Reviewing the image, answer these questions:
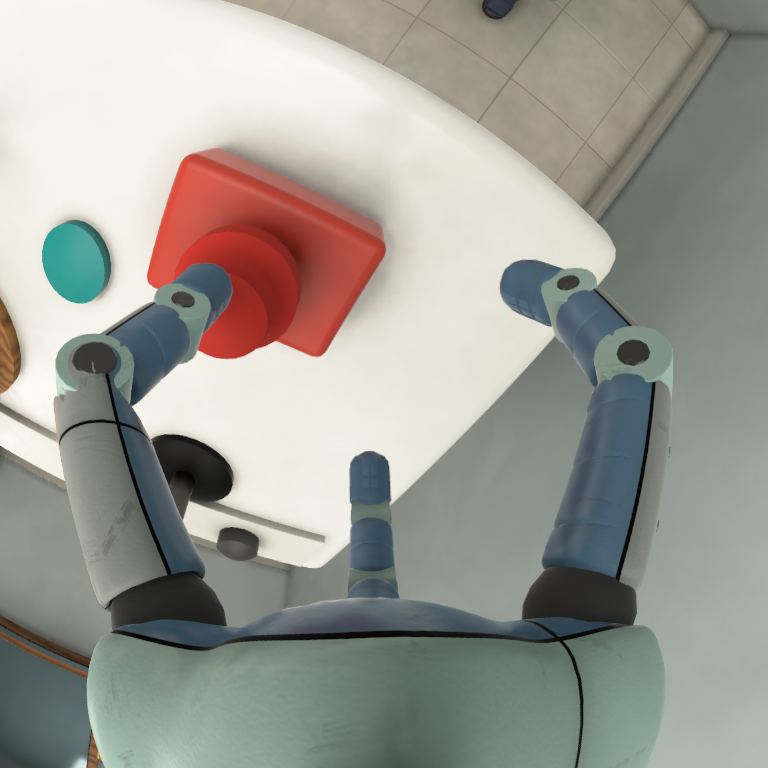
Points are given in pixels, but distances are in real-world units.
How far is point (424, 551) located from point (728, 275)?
3.643 feet

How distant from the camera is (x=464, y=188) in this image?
226 mm

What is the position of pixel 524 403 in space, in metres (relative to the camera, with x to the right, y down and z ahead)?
(0.385, 0.053, 1.006)

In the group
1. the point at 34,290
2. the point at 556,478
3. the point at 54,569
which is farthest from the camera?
the point at 54,569

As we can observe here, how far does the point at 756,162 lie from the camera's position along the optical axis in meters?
0.470

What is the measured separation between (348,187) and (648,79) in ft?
4.146

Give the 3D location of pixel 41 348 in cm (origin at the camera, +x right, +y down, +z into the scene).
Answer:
(-34.1, -3.5, 27.6)

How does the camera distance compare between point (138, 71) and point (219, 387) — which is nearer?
point (138, 71)

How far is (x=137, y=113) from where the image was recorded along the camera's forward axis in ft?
0.566

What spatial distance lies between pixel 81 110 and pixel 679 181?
1.161m

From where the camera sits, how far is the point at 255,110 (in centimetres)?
18.6

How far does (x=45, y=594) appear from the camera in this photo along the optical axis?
47.82 inches

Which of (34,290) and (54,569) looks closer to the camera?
(34,290)

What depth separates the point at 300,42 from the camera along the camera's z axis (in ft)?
0.534

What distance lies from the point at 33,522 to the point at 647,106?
10.756 feet

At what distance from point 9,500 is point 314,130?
8.318 ft

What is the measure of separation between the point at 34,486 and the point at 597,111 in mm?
3110

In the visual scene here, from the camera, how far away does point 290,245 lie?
19.7cm

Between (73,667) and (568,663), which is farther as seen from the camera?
(73,667)

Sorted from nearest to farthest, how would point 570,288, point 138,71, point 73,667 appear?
1. point 570,288
2. point 138,71
3. point 73,667

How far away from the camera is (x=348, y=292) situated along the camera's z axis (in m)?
0.217

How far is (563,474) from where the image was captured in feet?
2.595

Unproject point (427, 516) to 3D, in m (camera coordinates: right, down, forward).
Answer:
(0.142, 0.431, 1.198)
